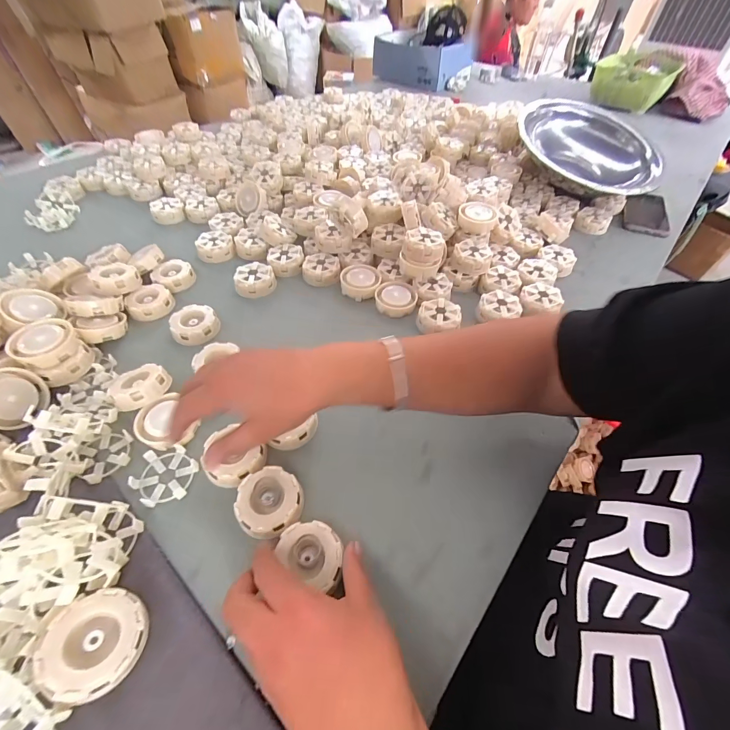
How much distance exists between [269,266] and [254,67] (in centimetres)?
227.8

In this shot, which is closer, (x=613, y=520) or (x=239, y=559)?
(x=613, y=520)

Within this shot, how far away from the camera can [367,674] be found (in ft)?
0.682

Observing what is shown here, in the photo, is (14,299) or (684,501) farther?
(14,299)

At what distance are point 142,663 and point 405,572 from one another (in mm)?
214

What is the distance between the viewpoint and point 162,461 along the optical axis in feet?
1.184

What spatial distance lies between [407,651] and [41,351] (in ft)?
1.543

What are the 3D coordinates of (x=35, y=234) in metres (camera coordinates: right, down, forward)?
(-0.559, -0.221, 0.581)

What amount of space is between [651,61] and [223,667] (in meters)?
1.448

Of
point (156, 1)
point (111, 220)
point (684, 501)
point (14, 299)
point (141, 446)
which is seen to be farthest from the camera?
point (156, 1)

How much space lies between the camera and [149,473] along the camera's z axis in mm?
353

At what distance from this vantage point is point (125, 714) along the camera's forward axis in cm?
24.1

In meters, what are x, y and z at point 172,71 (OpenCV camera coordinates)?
(-0.908, -1.386, 1.616)

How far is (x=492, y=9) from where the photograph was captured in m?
1.374

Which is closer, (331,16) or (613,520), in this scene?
(613,520)

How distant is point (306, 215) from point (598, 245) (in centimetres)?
52.1

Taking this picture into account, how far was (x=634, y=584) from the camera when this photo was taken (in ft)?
0.685

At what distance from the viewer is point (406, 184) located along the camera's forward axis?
0.609 meters

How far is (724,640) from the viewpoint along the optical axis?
16.4 centimetres

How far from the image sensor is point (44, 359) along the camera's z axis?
14.89 inches

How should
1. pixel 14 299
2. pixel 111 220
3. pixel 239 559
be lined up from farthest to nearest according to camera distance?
1. pixel 111 220
2. pixel 14 299
3. pixel 239 559

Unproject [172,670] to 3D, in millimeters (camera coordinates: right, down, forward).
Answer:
(-144, 229, 256)

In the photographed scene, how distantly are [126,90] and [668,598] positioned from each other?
2298 mm
